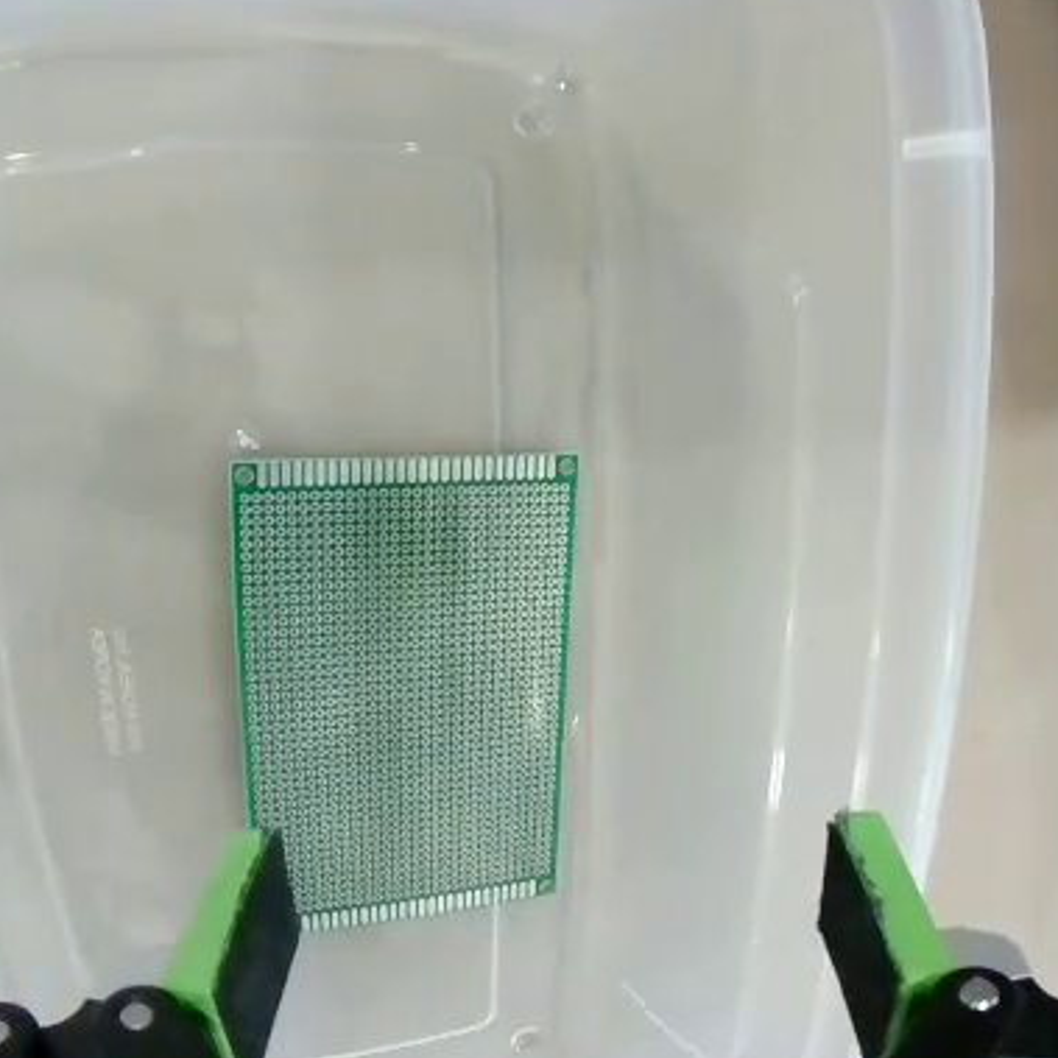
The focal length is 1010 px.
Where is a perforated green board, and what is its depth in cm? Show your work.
Pixel: (408, 682)
Opposite edges: (238, 694), (567, 688)
Apparent span = √((567 − 238)² + (694 − 688)²) = 329 px
Real span ≈ 8.1 cm
Distance from the camera = focal length × real span ÷ apparent span = 1010 × 8.1 ÷ 329 = 24.9 cm
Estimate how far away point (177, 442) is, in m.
0.204
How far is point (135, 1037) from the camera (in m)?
0.100
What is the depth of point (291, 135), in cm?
19.8
